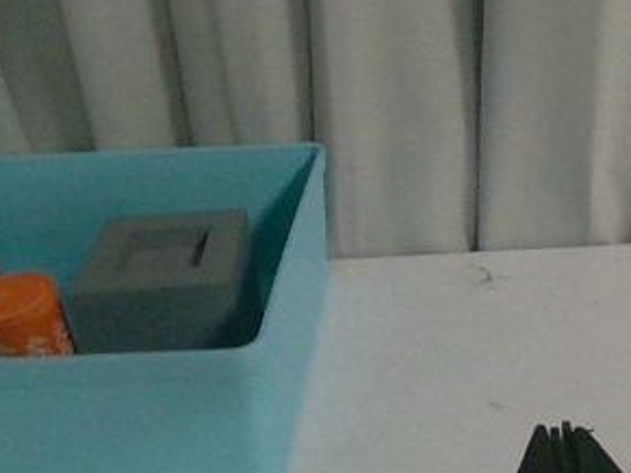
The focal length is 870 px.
<question>Which one is more in the foreground, the spot at (68, 172) or the spot at (419, 378)?</question>
<answer>the spot at (419, 378)</answer>
<question>The spot at (475, 415) and the spot at (109, 150): which of them is farther from the lens?</question>
<answer>the spot at (109, 150)</answer>
<question>Find the depth of the spot at (89, 64). In cm, please.</question>
<answer>about 59.0 cm</answer>
<question>Distance of the spot at (397, 291) from the lens? In cm, please.</question>
<answer>about 61.6 cm</answer>
<question>What distance separates the spot at (569, 126) from the camera? In cm, please.</question>
<answer>about 58.5 cm</answer>
